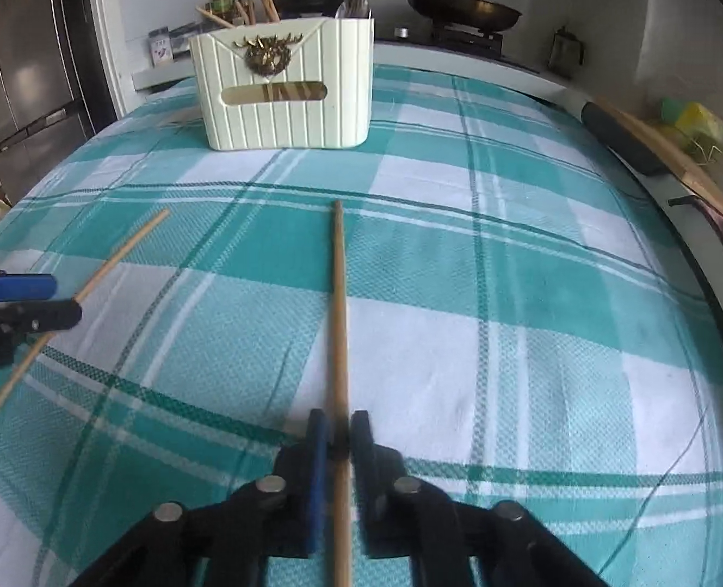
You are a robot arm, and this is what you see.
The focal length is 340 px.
### I need to know: is point column 379, row 316 nearer the camera than point column 186, row 194 is? (yes/no)
yes

### I need to know: is point column 428, row 71 nearer the camera than point column 327, row 213 is? (yes/no)
no

### I need to know: is point column 314, row 411 nearer the camera than point column 569, row 112 is? (yes/no)
yes

### I want to know how far point column 211, row 265 is from the camera. I need it in centimeters.
18.4 cm

### How far is it from point column 211, row 265 over to point column 428, row 71, in centimeters?
63.8 cm

